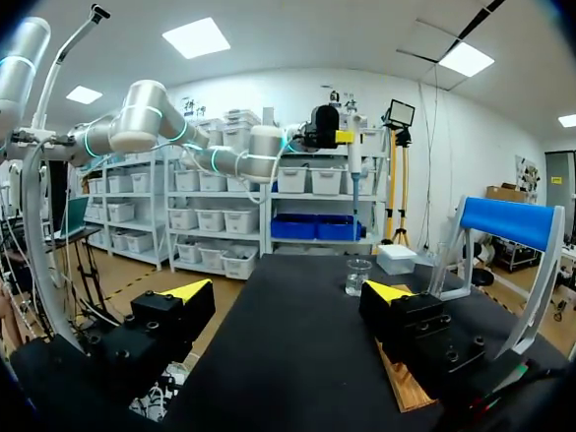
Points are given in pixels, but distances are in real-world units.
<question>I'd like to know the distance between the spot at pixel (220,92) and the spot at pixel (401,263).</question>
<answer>About 2886 millimeters.</answer>
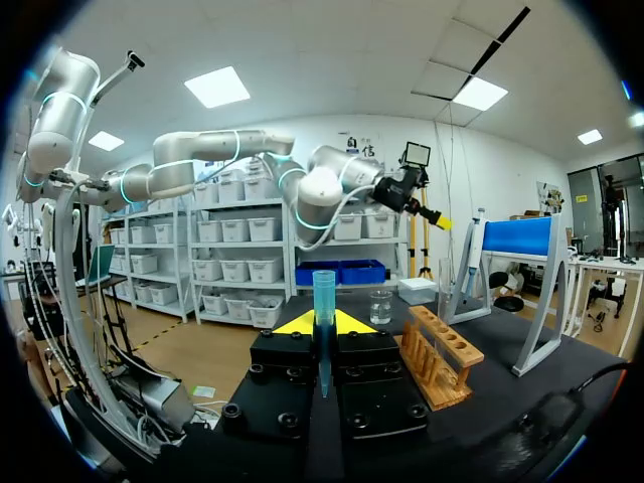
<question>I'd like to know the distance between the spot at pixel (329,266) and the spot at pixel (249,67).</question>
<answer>About 2331 millimeters.</answer>
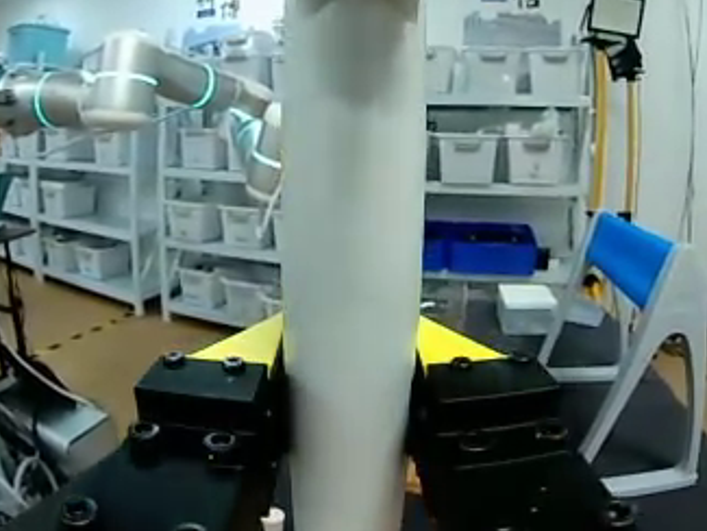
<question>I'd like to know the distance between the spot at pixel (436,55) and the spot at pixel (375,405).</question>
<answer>About 2157 millimeters.</answer>
